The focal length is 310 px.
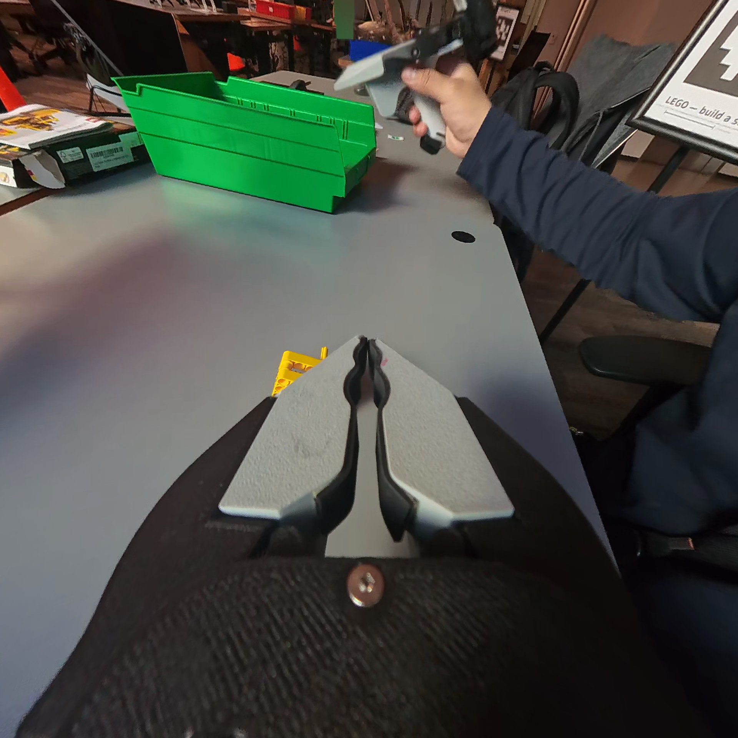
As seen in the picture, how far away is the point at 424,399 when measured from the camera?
95mm

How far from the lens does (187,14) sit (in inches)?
83.33

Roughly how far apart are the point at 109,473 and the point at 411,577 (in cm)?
20.1

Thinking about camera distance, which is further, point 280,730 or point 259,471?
point 259,471

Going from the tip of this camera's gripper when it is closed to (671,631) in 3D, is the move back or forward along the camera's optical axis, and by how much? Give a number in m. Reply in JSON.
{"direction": "forward", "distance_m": 0.055}

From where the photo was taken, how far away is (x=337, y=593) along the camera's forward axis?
4.9cm

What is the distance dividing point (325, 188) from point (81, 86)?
4846 mm

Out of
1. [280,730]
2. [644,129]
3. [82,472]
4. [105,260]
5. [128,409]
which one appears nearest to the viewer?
[280,730]

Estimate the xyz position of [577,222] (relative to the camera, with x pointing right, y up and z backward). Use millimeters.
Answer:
(260, 182, -385)

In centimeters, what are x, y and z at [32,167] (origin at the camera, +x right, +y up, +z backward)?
(-38.1, 22.8, -35.0)

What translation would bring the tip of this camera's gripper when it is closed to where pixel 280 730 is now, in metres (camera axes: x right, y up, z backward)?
(-0.010, -0.058, 0.115)

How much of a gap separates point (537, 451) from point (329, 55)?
21.289 feet

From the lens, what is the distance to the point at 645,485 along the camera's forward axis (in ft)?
0.888

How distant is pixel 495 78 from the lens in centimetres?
276.7

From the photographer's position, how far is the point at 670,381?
405 millimetres

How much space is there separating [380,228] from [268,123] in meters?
0.177

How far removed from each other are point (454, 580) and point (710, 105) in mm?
1060

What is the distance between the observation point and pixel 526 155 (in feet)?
1.266

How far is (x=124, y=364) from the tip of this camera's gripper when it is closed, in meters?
0.194

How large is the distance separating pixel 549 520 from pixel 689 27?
615.9cm

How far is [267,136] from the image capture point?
37.9 cm

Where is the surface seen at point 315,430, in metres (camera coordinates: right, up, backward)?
(-0.014, -0.017, -0.084)

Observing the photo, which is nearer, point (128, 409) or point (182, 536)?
point (182, 536)

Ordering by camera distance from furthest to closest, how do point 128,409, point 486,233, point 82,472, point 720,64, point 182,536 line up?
point 720,64 → point 486,233 → point 128,409 → point 82,472 → point 182,536

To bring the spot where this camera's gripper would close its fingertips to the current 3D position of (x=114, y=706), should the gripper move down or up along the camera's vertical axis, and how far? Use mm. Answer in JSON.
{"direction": "down", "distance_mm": 57}

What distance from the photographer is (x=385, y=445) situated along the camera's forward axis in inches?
3.16

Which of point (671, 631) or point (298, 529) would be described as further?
point (671, 631)
